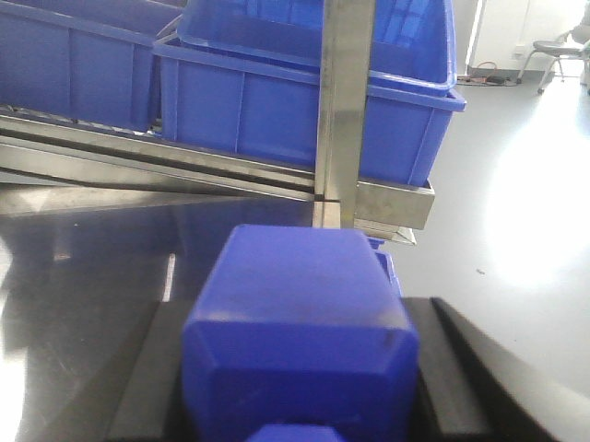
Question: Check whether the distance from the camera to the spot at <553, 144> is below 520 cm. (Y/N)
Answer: Y

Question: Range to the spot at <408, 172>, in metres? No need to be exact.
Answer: 0.74 m

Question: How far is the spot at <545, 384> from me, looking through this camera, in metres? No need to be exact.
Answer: 0.07 m

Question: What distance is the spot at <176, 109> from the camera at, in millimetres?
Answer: 732 mm

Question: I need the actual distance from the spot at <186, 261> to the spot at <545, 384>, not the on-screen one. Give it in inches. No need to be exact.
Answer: 20 in

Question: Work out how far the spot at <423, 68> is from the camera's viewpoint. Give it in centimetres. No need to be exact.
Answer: 85 cm

